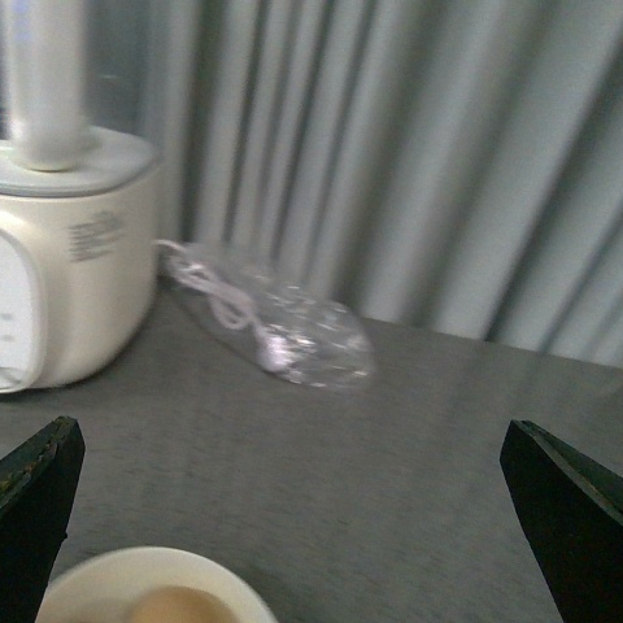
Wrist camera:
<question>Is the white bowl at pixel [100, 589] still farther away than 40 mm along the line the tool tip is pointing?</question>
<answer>yes</answer>
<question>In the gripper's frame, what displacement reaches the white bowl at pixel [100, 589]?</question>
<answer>74 mm left, 162 mm down and 69 mm forward</answer>
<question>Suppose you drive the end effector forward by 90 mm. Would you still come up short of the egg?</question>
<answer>no</answer>
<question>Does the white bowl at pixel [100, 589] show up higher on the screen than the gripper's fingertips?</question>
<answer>no</answer>
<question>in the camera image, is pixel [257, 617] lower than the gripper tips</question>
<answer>yes</answer>
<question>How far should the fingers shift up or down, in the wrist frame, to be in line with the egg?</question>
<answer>159 mm down</answer>
